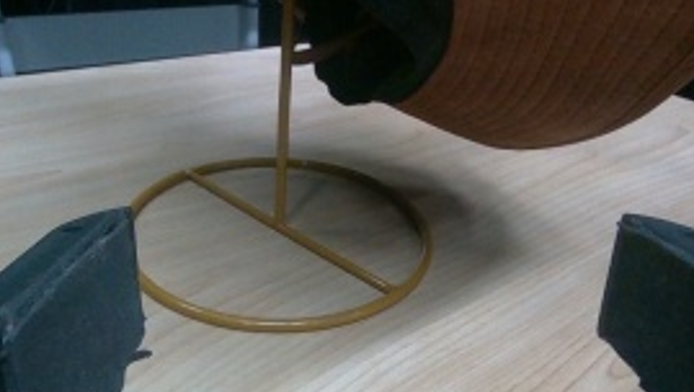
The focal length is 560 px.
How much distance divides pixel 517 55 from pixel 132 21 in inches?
68.18

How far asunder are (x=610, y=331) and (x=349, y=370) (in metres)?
0.130

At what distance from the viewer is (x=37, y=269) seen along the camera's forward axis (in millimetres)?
72

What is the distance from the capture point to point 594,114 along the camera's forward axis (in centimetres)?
23.7

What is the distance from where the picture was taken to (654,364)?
0.284 ft

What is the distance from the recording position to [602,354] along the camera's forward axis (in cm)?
23.4

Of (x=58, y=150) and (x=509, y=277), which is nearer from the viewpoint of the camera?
(x=509, y=277)

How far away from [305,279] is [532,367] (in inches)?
4.10

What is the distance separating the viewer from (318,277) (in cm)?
26.3

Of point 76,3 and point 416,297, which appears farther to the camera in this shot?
point 76,3

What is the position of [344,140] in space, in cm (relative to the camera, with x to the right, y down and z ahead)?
(-0.3, -4.0, 41.0)

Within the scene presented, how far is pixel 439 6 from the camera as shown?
198mm

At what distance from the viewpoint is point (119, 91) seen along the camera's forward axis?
1.508 ft

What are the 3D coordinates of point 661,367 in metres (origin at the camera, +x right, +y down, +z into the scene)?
(0.047, 0.026, 0.085)

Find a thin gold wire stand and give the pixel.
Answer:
[282, 225]

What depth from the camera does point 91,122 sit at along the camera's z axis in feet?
1.318

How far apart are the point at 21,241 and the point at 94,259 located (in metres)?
0.223

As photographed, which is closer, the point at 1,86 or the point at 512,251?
the point at 512,251
